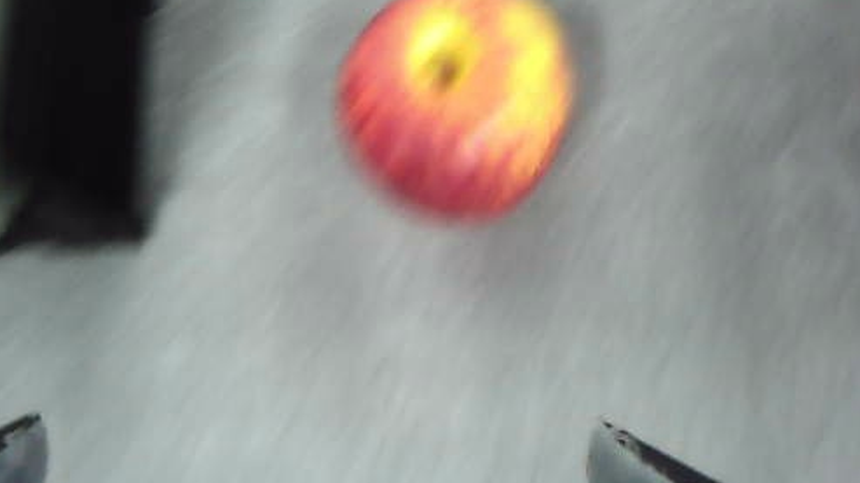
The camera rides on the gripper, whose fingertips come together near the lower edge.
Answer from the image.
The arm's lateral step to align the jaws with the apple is 3.6 centimeters to the right.
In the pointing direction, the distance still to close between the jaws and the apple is 13.5 centimeters.
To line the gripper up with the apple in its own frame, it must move 4.0 centimeters up.
